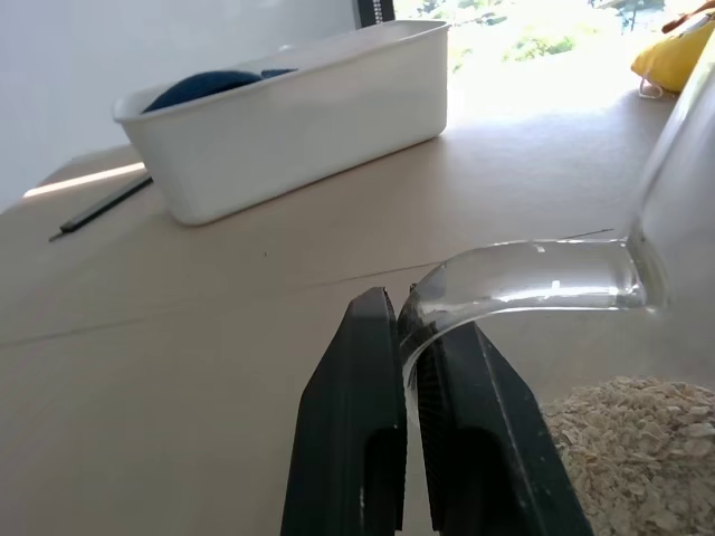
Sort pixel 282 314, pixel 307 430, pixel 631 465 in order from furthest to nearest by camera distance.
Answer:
pixel 282 314
pixel 631 465
pixel 307 430

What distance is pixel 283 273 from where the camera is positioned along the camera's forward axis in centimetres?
23.8

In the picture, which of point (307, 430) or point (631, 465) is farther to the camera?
point (631, 465)

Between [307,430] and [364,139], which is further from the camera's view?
[364,139]

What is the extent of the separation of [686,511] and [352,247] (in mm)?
177

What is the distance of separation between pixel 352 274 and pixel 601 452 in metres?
0.14

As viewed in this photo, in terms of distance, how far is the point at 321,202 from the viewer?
0.975 feet

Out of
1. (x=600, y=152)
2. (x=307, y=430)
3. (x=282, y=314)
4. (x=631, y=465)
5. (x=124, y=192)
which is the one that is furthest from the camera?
(x=124, y=192)

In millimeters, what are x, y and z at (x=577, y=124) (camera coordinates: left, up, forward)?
(-164, 109, 330)

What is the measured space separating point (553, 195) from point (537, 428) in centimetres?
21.3

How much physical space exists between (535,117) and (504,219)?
0.551 feet

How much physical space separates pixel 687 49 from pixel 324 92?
295 mm

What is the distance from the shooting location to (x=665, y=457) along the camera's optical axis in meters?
0.11

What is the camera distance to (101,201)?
0.39 metres

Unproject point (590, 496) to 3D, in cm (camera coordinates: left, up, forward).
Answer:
(-5.7, -5.6, 10.7)

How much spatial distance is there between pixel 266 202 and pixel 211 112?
7.5cm

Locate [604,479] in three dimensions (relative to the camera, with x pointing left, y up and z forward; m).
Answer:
(-0.062, -0.053, 0.110)

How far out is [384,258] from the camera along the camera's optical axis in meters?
0.23

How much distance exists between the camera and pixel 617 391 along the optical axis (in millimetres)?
131

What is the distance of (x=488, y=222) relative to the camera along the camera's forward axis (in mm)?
234

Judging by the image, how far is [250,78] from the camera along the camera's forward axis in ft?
0.90

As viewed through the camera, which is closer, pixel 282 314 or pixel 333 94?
pixel 282 314

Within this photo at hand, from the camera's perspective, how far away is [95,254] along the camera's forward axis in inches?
12.40
